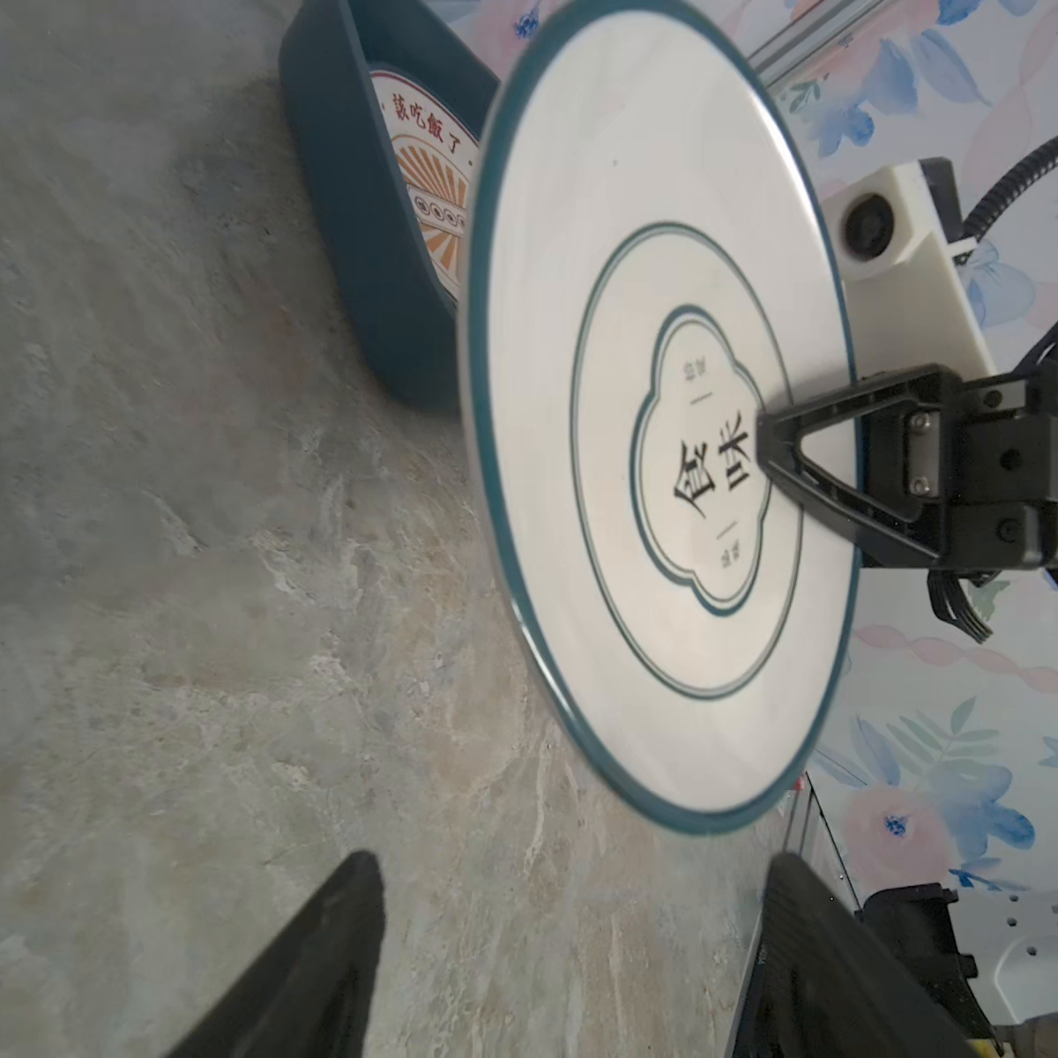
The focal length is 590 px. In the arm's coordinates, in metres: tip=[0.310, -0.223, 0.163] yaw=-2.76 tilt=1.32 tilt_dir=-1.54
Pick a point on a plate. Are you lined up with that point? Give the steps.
Plate: at (662, 643)
Where the gripper would land if it went straight down: (146, 948)
Gap right in the picture ≈ 0.029 m
Gap up in the picture ≈ 0.052 m
Picture right, in the arm's axes = (cos(yaw), sin(yaw)) = (cos(-2.76), sin(-2.76)) = (-0.928, -0.372)
Picture up, in the arm's axes = (-sin(yaw), cos(yaw)) = (0.372, -0.928)
Move = gap right × picture right + gap up × picture up = 0.029 × (-0.928, -0.372) + 0.052 × (0.372, -0.928) = (-0.008, -0.059) m
New position = tip + move = (0.310, -0.223) + (-0.008, -0.059) = (0.302, -0.282) m
Distance to move = √((-0.008)² + (-0.059)²) = 0.060 m
Lined up (within 0.02 m)? 0.060 ≥ 0.02, so no
